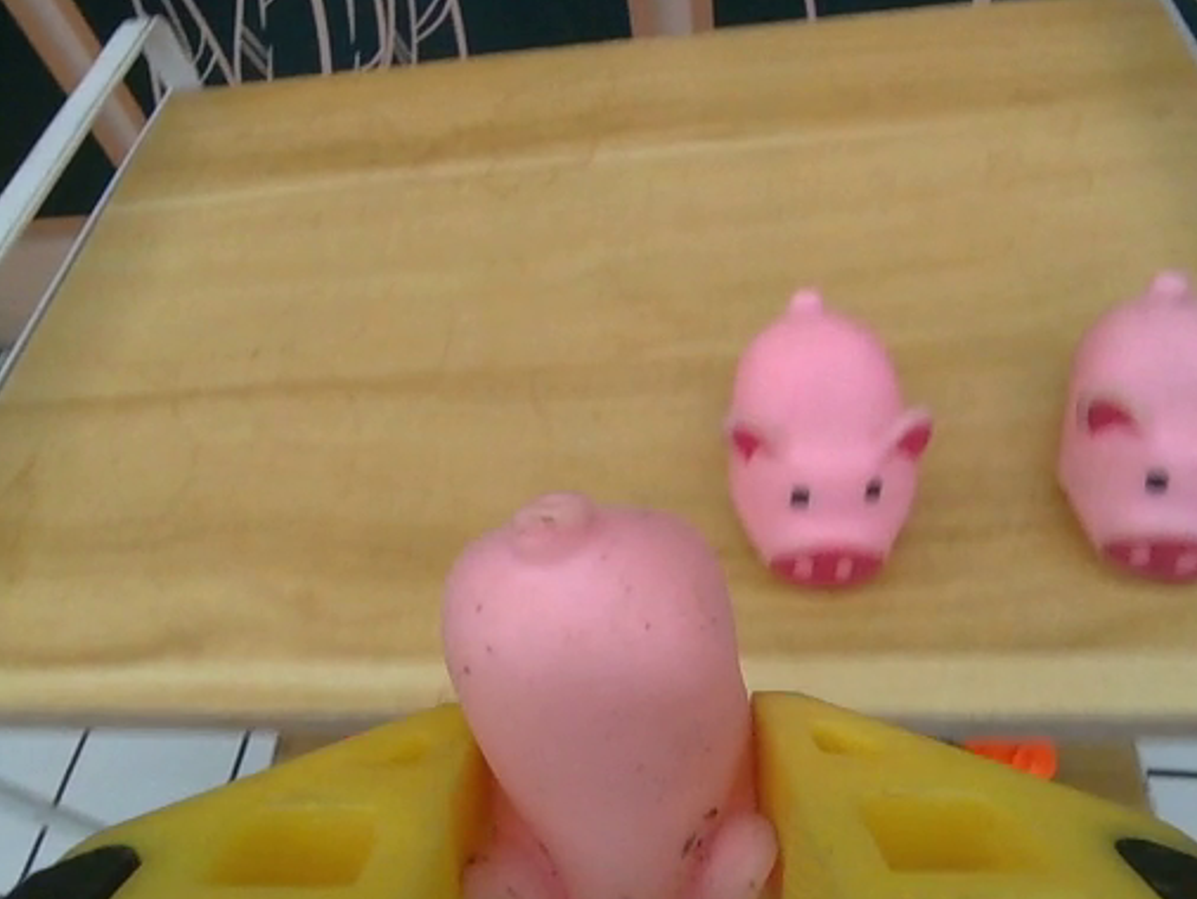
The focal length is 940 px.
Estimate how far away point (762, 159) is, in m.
0.23
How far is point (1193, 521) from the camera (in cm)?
13.7
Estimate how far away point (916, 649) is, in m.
0.15
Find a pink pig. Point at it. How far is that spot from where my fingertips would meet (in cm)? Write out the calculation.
Where the fingertips would meet: pixel (616, 749), depth ≈ 9.3 cm
Pink pig: pixel (597, 701), depth ≈ 7.7 cm
Ahead = object depth - fingertip depth = 7.7 - 9.3 = -1.6 cm
Right of the fingertips ≈ -0.2 cm
Down from the fingertips ≈ -1.0 cm
Total distance = √(ahead² + right² + down²) = √((-1.6)² + (-0.2)² + (-1.0)²) = 1.9 cm
